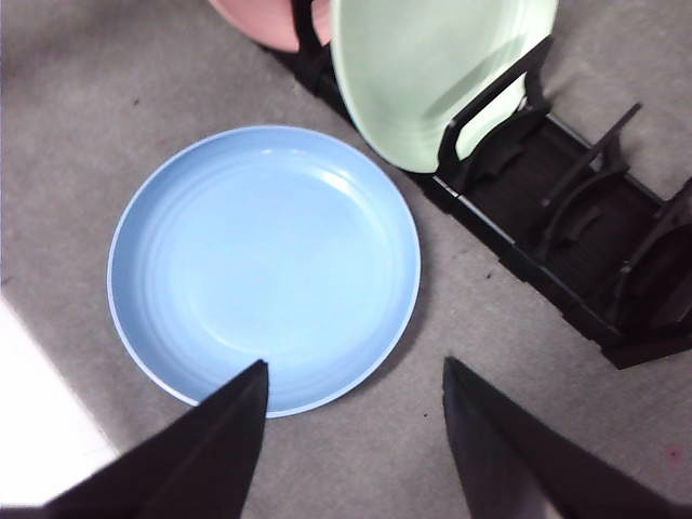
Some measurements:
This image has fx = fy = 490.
1. Tell me how to nudge the arm so it's aiming right at the pink plate at (x=265, y=21). Use a full sentence.
The horizontal and vertical correction to target the pink plate at (x=265, y=21) is 0.067 metres left and 0.105 metres up.
2. In the hand cam, gripper up or down to aim squarely at the pale green plate at (x=412, y=58)? Use a full sentence.
From the wrist cam's viewpoint, getting the tool on the pale green plate at (x=412, y=58) means going up.
3. Side offset from my fingertips to the dish rack at (x=554, y=200)? Use a full sentence.
In the left-right direction, the dish rack at (x=554, y=200) is displaced from the claw by 0.120 metres right.
4. so is the pale green plate at (x=412, y=58) left of the tool tip or what
True or false?
false
